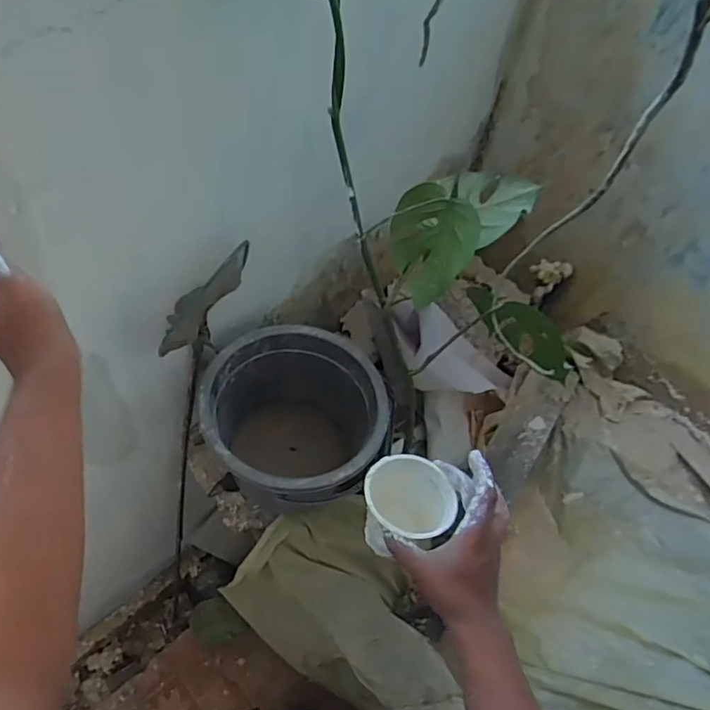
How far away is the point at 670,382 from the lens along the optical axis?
1.16 m

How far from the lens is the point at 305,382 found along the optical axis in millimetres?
1068

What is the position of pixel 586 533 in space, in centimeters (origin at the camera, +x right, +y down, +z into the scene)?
(45.2, 36.2, 112.8)

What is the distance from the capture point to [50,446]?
1.206 feet

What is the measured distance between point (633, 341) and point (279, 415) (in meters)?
0.72

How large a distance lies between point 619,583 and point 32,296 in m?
1.10

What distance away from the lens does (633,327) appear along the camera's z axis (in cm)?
117.6

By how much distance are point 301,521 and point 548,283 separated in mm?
656

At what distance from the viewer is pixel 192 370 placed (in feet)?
3.10

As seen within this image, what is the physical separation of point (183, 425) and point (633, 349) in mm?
906

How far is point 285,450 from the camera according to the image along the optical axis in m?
1.06

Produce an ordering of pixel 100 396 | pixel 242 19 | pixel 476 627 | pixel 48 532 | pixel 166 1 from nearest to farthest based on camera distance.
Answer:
pixel 48 532
pixel 476 627
pixel 166 1
pixel 242 19
pixel 100 396

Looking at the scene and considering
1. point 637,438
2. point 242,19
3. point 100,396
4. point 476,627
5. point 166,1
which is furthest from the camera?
point 637,438

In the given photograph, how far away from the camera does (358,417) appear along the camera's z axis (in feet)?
3.58

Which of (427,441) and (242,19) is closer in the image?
(242,19)

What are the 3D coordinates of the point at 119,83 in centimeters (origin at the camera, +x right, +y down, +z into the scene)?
(-23.8, -26.7, 57.2)

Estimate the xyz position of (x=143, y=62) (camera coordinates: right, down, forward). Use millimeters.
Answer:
(-217, -289, 581)

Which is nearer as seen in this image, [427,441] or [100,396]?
[100,396]

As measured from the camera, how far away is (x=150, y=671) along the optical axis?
4.256ft

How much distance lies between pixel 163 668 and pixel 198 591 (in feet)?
0.83

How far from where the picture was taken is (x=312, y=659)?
104.9cm

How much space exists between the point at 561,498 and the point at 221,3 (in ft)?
3.45

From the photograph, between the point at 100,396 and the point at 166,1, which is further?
the point at 100,396
